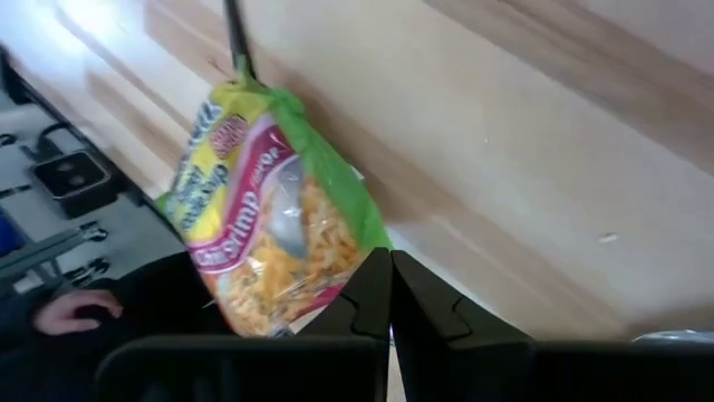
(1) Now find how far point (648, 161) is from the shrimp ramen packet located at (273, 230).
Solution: 5.2 inches
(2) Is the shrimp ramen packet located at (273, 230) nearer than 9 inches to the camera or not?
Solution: Yes
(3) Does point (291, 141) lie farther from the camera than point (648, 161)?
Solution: Yes
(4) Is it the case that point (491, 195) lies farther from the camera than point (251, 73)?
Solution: No
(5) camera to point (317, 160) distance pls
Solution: 5.8 inches
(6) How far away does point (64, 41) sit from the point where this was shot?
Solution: 10.8 inches
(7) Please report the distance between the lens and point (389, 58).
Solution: 5.5 inches
